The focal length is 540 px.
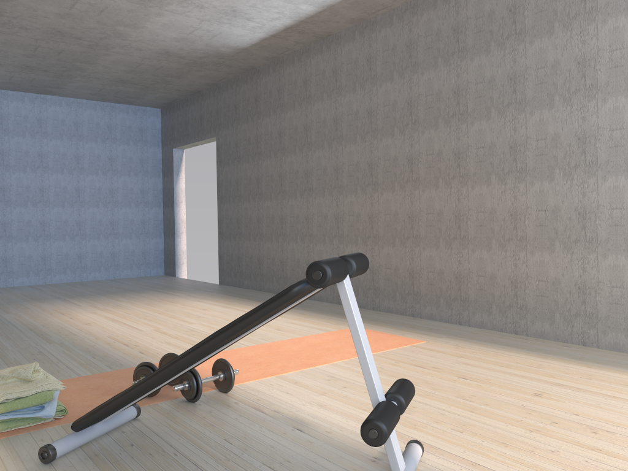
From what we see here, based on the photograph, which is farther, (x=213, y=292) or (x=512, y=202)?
(x=213, y=292)

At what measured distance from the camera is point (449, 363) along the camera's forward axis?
326 centimetres

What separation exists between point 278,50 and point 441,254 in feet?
10.0

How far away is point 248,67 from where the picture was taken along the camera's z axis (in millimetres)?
6701

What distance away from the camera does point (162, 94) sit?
8000 millimetres

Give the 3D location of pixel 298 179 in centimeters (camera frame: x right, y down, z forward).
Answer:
(-17, -63, 608)

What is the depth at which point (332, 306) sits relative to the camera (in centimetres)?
550

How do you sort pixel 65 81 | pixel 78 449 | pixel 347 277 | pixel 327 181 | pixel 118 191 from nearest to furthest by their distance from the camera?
pixel 347 277
pixel 78 449
pixel 327 181
pixel 65 81
pixel 118 191

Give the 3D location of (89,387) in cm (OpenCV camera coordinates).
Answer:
(-119, 81, 289)

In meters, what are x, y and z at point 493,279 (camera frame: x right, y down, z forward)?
(1.37, 0.34, 4.17)

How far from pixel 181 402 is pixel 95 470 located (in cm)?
73

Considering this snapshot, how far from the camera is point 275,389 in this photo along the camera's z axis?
9.22 ft

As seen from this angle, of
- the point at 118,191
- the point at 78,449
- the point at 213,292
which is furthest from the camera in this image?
the point at 118,191

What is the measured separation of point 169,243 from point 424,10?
5781mm

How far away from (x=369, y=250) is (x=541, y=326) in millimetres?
1809

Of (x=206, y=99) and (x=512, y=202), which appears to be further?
(x=206, y=99)

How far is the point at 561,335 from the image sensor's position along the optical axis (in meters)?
3.76

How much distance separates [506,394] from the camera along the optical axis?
8.75 feet

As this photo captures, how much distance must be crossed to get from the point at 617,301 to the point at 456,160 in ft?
5.22

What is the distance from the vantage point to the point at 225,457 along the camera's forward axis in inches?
78.8

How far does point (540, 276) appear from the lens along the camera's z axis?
3867 mm

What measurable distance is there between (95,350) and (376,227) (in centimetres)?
267
